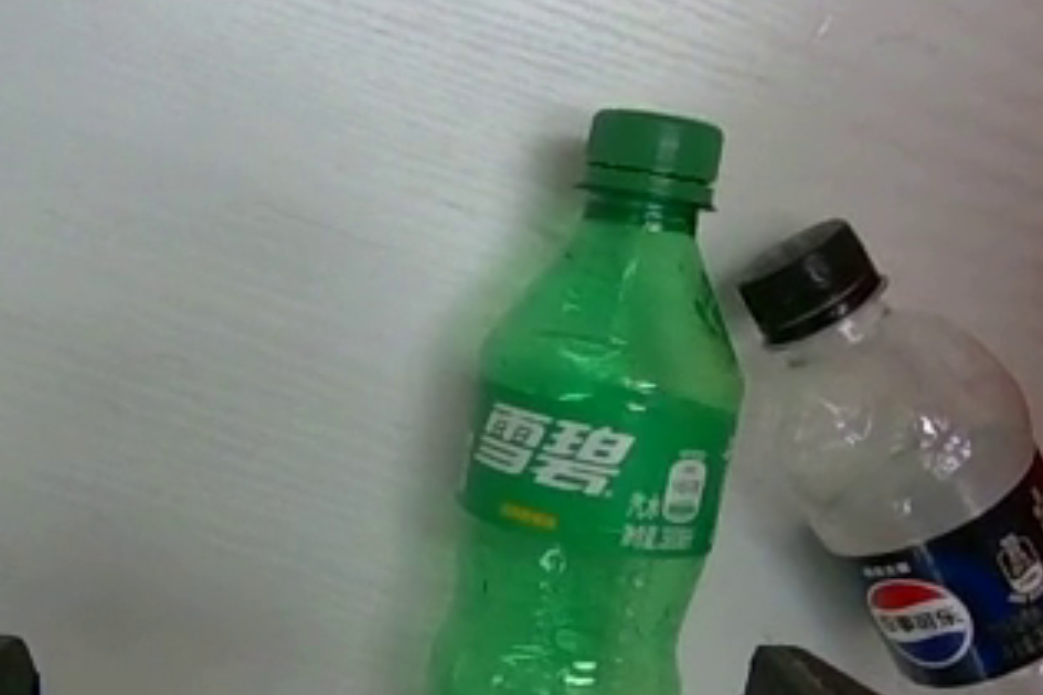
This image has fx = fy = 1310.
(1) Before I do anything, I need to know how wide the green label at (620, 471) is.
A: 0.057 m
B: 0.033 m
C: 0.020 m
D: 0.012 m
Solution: B: 0.033 m
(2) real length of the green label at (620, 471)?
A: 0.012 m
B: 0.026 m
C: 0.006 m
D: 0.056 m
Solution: D: 0.056 m
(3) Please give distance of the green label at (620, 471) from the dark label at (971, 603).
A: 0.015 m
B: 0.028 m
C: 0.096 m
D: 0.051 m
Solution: C: 0.096 m
